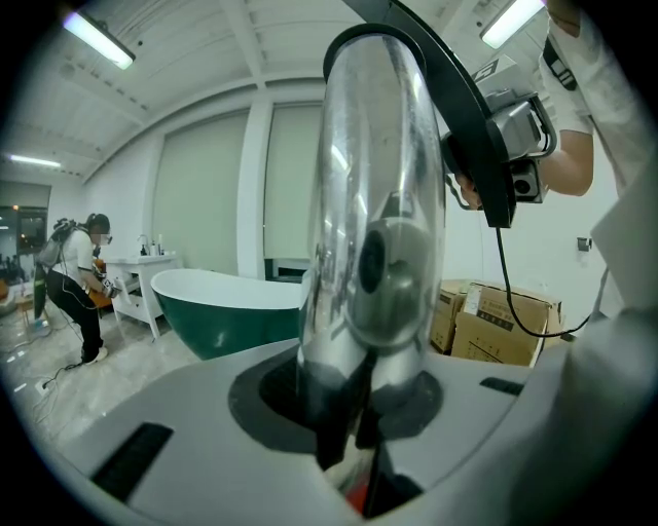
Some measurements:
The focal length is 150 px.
Q: If I'm looking through this camera, how far away is the surface at (213, 306)?
1. 0.7 meters
2. 1.5 meters
A: 1.
Q: Check whether the distance from the camera to the surface at (295, 266) is below 0.9 meters.
1. No
2. Yes
A: 1.
Q: What's the straight distance from the surface at (295, 266) over to the surface at (461, 316)?
1. 1.2 meters
2. 1.9 meters
A: 2.
Q: Camera-to-surface at (461, 316) range?
1. 0.2 meters
2. 0.4 meters
3. 0.8 meters
A: 3.
Q: distance camera the surface at (197, 180)
1. 0.8 meters
2. 1.4 meters
A: 2.
Q: What's the camera's distance to the surface at (256, 184)?
1. 0.5 meters
2. 2.1 meters
3. 0.8 meters
4. 1.3 meters
A: 4.
Q: 0.9 meters — is the surface at (302, 185) closer than that to the camera?
1. No
2. Yes
A: 1.
